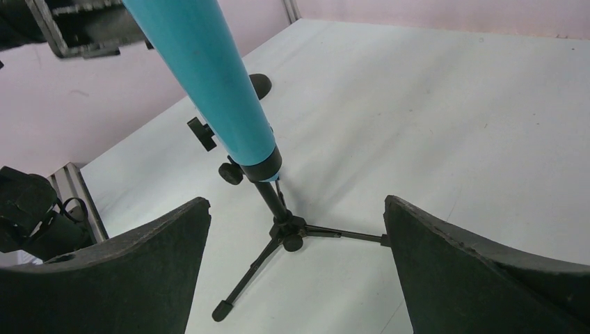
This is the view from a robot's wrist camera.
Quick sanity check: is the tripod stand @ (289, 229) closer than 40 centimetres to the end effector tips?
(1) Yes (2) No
1
